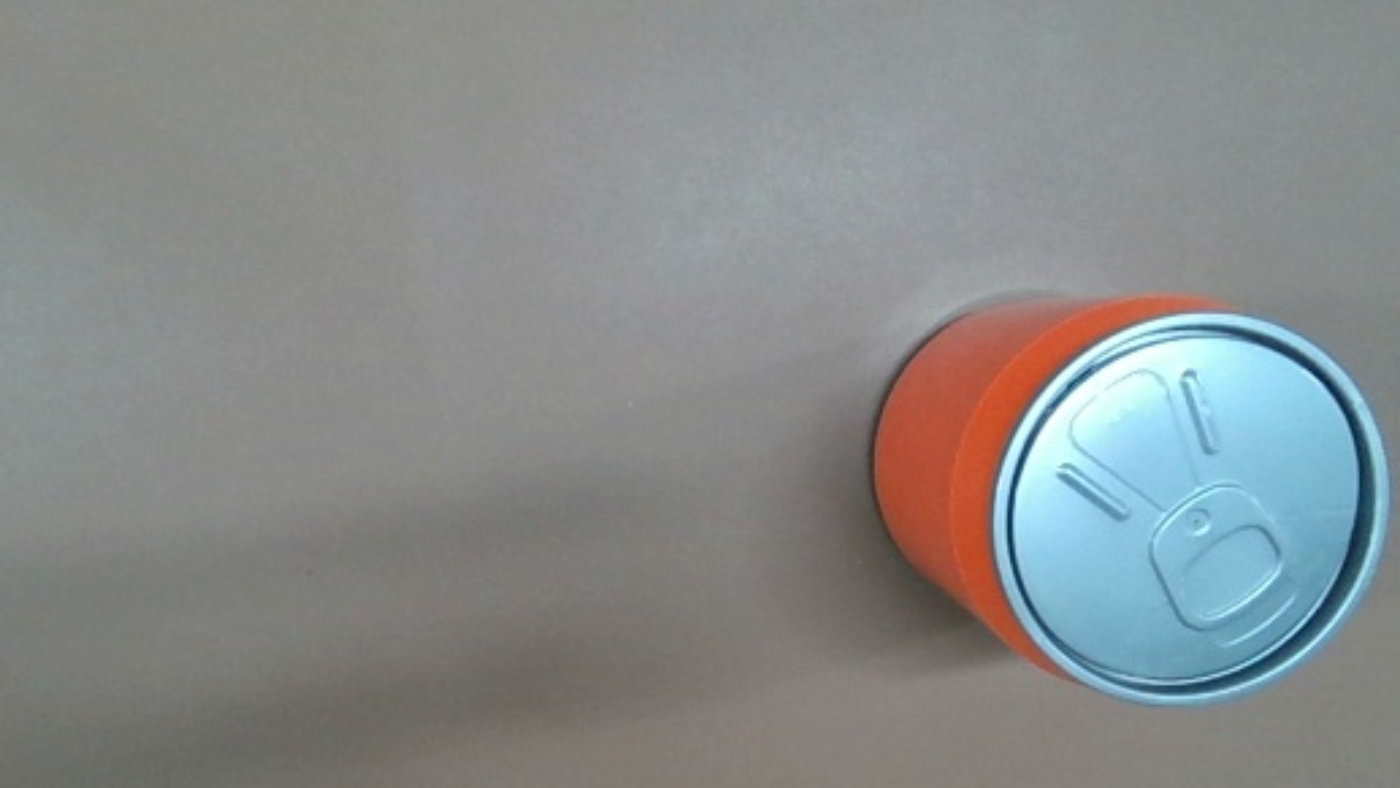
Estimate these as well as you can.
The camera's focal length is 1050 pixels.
The width across the orange can works out to 164 mm.
The longest measurement of the orange can is around 240 mm.
The camera is separated from the orange can by 427 mm.
